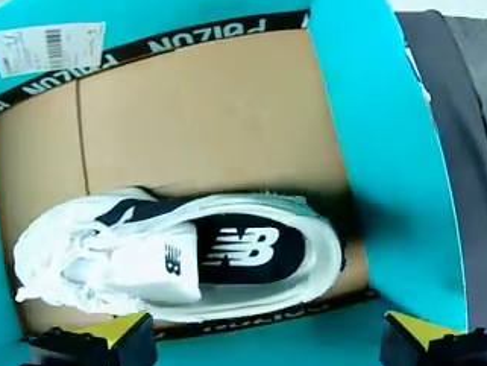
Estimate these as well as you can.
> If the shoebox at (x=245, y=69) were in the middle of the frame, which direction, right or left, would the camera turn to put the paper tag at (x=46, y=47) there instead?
Left.
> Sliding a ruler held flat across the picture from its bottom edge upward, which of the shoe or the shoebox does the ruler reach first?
The shoe.
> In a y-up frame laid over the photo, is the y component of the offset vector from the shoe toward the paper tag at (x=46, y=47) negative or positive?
Positive.
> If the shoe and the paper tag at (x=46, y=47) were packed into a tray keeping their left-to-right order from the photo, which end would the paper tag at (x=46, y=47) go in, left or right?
Left.
